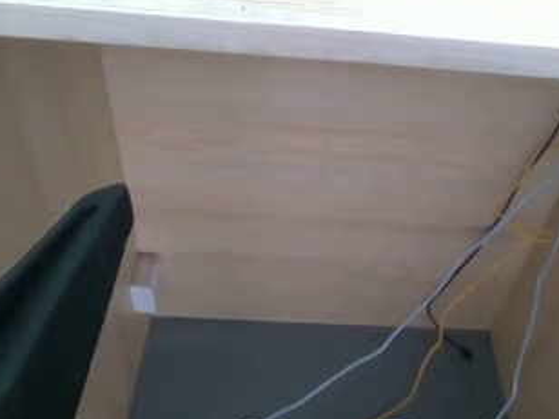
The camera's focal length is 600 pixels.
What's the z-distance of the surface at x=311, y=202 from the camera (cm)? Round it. Roughly 103 cm
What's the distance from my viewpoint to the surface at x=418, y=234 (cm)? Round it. Roughly 108 cm
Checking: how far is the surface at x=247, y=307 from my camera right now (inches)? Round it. Roughly 49 in
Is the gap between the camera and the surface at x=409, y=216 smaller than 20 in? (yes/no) No
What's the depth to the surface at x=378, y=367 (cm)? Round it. Roughly 121 cm
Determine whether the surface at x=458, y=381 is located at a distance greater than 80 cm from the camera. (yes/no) Yes
